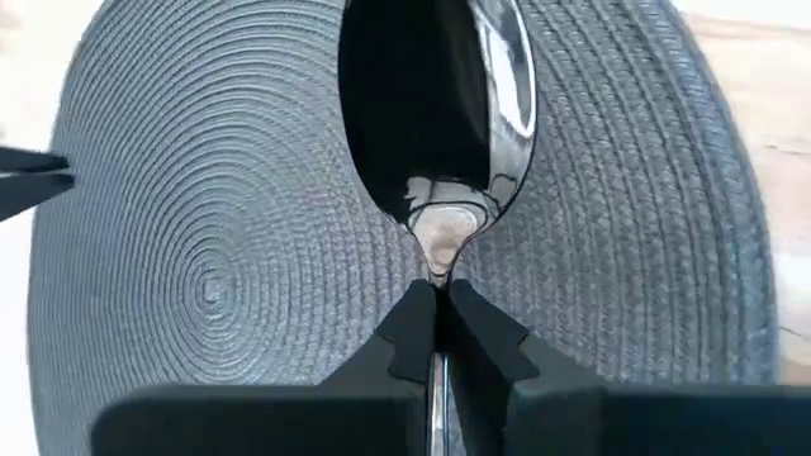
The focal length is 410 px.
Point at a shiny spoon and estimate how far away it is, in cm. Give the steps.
Location: (437, 69)
Edge pixels: (349, 145), (532, 145)
Size in pixels = 532 - 349 = 183 px
True size ≈ 4.3 cm
Depth = focal length · true size / size in pixels = 410 · 4.3 / 183 = 9.6 cm
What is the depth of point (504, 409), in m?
0.060
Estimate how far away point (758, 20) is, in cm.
9.8
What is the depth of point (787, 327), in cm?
9.3
